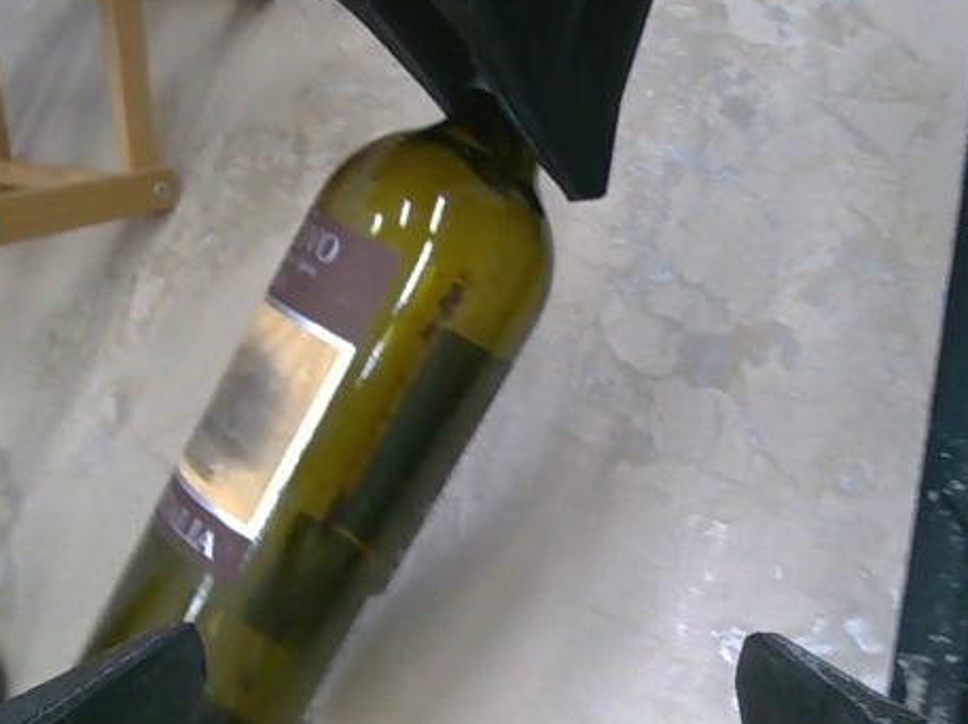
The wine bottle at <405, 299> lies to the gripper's left.
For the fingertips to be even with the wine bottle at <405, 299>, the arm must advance twelve centimetres.
